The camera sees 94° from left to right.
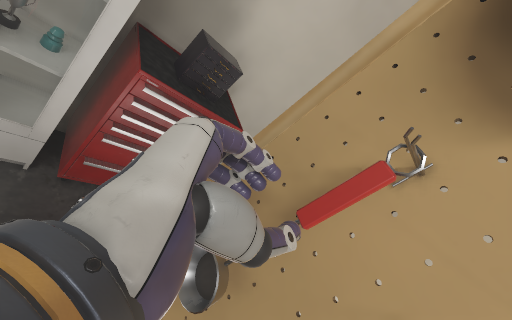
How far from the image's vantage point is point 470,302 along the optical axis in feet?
0.642

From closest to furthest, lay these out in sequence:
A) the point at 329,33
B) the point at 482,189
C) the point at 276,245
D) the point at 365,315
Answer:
1. the point at 276,245
2. the point at 482,189
3. the point at 365,315
4. the point at 329,33

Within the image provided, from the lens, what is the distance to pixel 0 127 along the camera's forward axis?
3.593 ft

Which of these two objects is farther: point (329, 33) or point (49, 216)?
point (329, 33)

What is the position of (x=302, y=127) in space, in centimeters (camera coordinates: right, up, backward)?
(6.9, 4.8, -35.1)

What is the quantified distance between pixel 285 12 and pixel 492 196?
1.584 metres

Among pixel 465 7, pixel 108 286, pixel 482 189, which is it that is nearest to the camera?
pixel 108 286

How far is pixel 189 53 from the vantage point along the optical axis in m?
1.236

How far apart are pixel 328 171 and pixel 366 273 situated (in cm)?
12.1

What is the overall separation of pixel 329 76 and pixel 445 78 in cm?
19.2

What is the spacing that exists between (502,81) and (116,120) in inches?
51.77

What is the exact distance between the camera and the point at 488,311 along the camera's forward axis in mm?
188

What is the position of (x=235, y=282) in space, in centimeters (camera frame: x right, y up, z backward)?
(-3.0, -17.7, -34.3)

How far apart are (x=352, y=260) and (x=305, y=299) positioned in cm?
7.3

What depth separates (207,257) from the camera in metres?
0.323

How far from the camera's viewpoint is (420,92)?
27.1cm

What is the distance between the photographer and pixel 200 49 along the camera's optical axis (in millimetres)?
1173

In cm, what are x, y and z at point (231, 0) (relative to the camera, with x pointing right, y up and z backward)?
(-13.7, 89.4, -133.2)

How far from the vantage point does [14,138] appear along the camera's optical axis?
45.57 inches

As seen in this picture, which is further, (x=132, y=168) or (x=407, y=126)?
(x=407, y=126)

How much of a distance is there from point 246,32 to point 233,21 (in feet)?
0.358

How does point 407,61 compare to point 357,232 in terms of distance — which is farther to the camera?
point 407,61

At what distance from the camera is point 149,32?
51.74 inches
